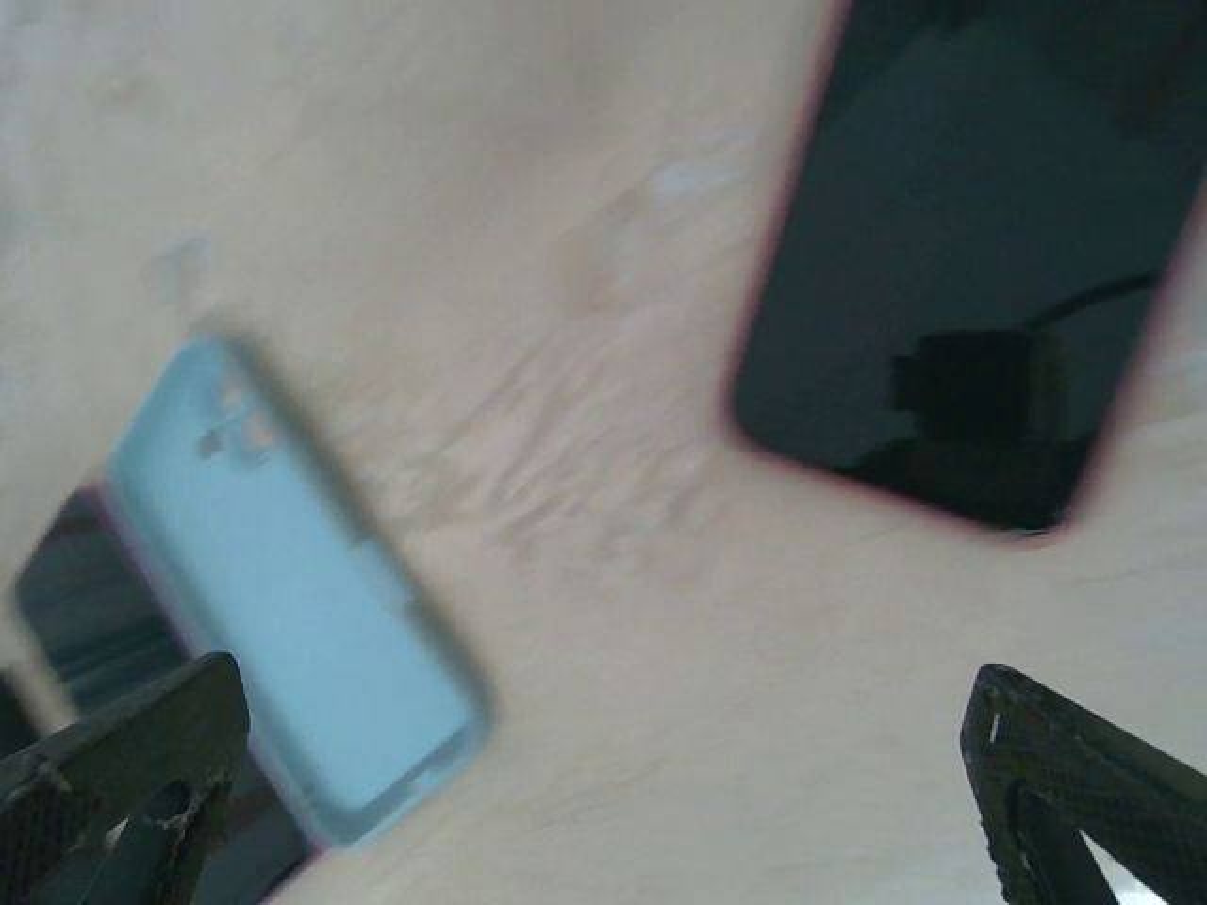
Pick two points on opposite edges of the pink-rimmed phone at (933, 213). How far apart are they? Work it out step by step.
Actual size ≈ 6.7 cm
Edge pixels: (801, 172), (1161, 284)
Size in pixels = √((1161 − 801)² + (284 − 172)²) = 377 px
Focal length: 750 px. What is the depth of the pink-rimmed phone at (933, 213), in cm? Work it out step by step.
Distance = focal length × actual size / size in pixels = 750 × 6.7 / 377 = 13.3 cm
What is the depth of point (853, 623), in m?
0.16
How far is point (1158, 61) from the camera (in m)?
0.12
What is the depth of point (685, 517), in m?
0.17
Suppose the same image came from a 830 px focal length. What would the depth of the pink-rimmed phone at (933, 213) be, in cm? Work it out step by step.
Distance = focal length × actual size / size in pixels = 830 × 6.7 / 377 = 14.8 cm
